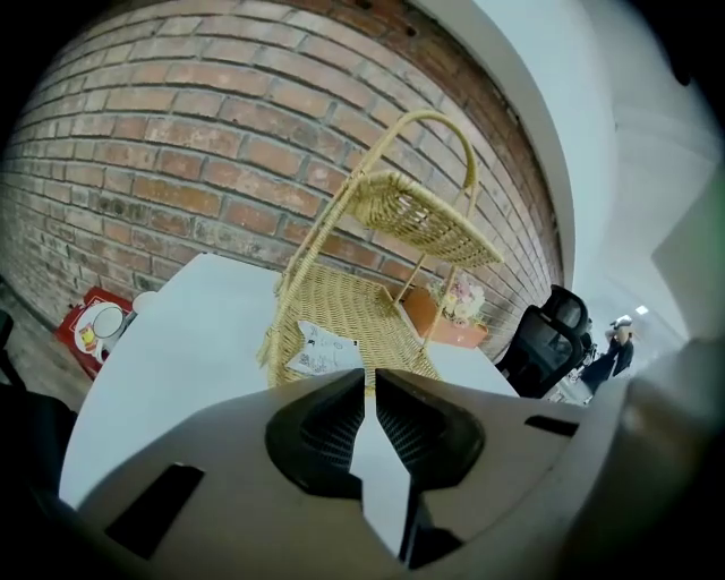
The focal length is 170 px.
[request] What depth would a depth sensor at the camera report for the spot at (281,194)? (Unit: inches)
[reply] Approximately 11.0 inches.
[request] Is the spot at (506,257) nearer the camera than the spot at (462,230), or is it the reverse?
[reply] The spot at (462,230).
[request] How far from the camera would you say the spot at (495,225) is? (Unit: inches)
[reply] Approximately 19.0 inches.
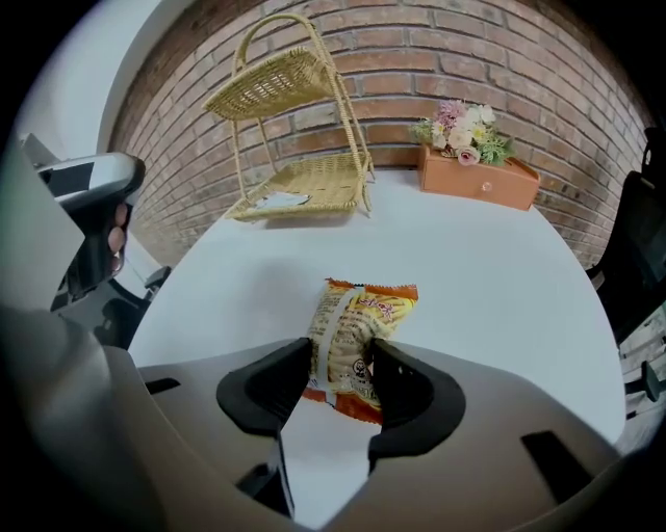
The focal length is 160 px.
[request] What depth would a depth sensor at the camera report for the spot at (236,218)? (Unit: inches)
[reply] Approximately 8.6 inches.
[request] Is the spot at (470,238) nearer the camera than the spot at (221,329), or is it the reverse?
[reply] The spot at (221,329).
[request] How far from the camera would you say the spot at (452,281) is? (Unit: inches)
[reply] Approximately 5.7 inches.
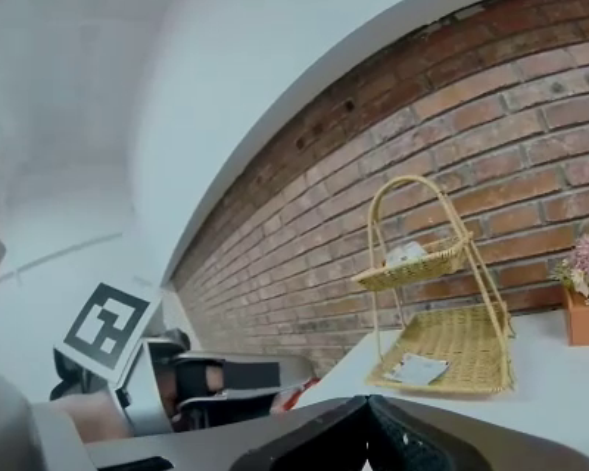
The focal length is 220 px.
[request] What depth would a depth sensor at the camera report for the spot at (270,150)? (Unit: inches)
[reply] Approximately 32.7 inches.
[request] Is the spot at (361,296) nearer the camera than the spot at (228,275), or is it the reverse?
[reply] The spot at (361,296).
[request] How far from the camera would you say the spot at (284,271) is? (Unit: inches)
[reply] Approximately 34.5 inches.
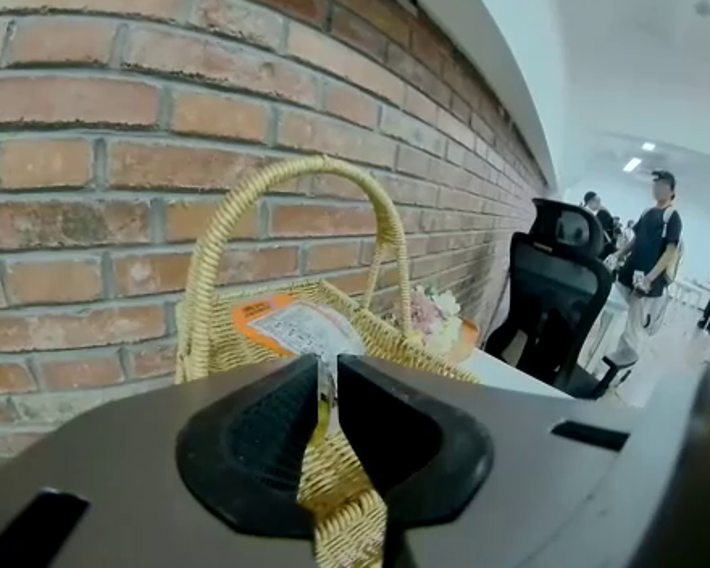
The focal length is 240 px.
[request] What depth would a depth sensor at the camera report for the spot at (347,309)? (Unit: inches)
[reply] Approximately 9.5 inches.
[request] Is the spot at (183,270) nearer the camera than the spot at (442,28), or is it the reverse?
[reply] The spot at (183,270).
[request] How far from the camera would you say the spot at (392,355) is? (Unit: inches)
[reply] Approximately 8.1 inches.
